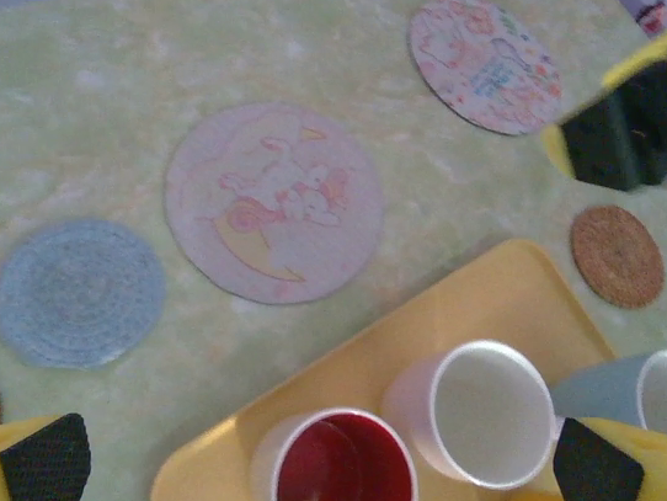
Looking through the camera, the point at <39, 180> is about 344 millimetres away.
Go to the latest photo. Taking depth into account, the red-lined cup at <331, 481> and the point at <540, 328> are 229 millimetres apart.
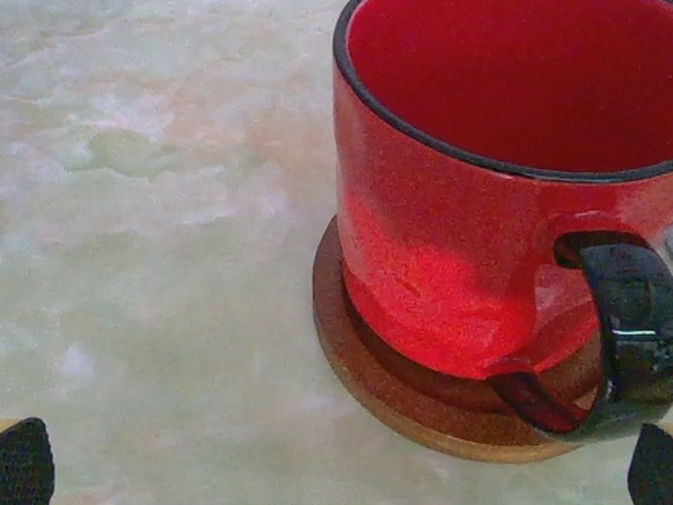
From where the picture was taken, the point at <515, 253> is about 120 millimetres away.
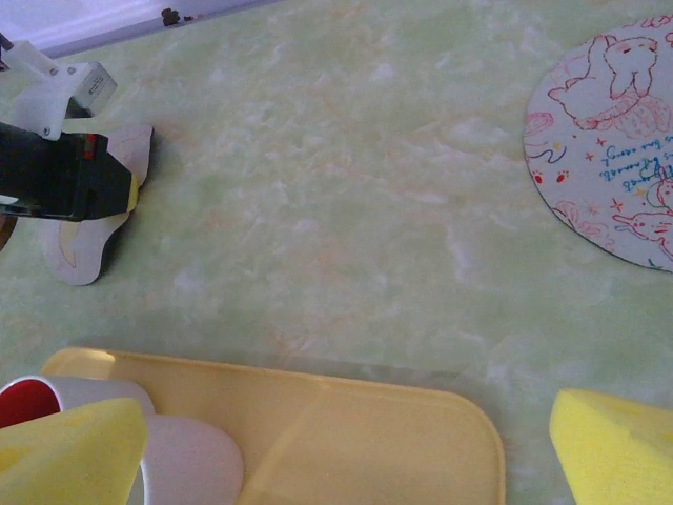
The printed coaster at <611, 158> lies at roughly 261 millimetres from the camera.
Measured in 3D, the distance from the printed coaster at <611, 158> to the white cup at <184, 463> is 312 millimetres.
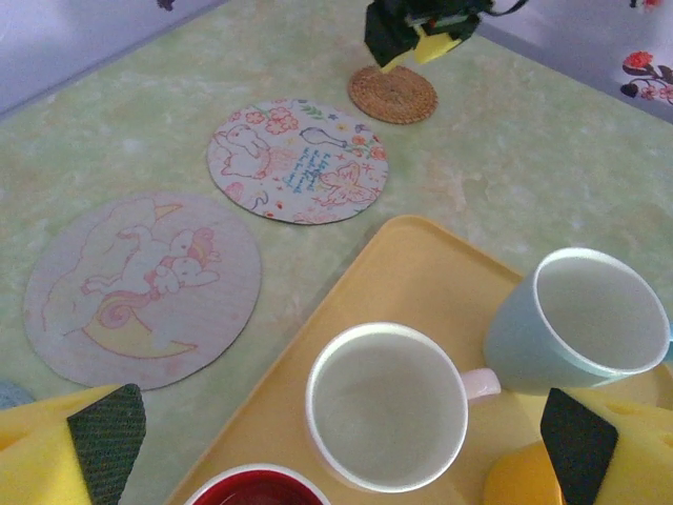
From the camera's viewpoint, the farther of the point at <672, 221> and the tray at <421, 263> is the point at <672, 221>.
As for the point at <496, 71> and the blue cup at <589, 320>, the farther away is the point at <496, 71>.
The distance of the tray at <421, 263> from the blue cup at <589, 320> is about 136 millimetres.
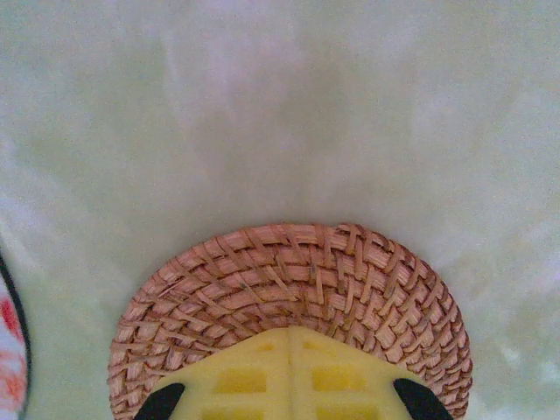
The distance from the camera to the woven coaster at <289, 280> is 89 millimetres.
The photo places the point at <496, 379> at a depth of 106 millimetres.
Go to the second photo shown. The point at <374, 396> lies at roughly 169 millimetres from the camera.
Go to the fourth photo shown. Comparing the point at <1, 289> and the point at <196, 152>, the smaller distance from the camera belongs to the point at <1, 289>.
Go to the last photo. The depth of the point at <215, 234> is 89 millimetres.
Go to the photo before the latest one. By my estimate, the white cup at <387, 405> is 289 millimetres from the camera.
